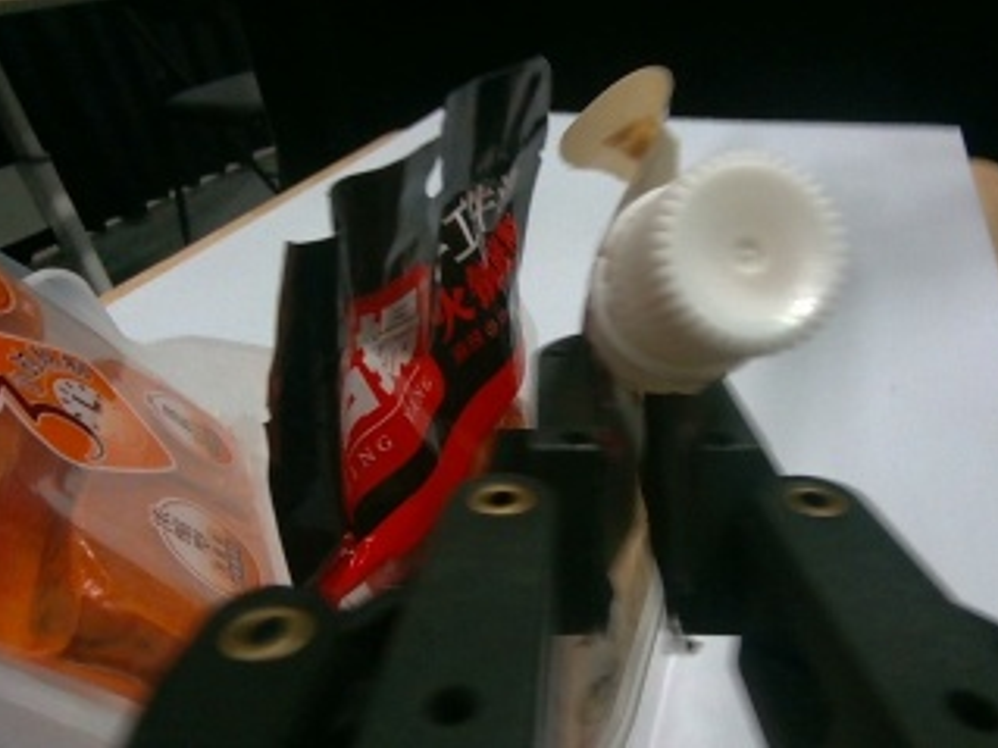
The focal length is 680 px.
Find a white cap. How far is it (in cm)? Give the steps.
Position in the image: (717, 270)
Opposite edges: (666, 185), (752, 356)
Apparent span = sqrt((752 - 666)^2 + (356 - 185)^2) = 191 px
Real span ≈ 2.1 cm
Distance from the camera = focal length * real span / apparent span = 680 * 2.1 / 191 = 7.5 cm
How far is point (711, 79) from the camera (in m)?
1.211
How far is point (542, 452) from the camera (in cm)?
7.9
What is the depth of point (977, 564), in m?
0.226
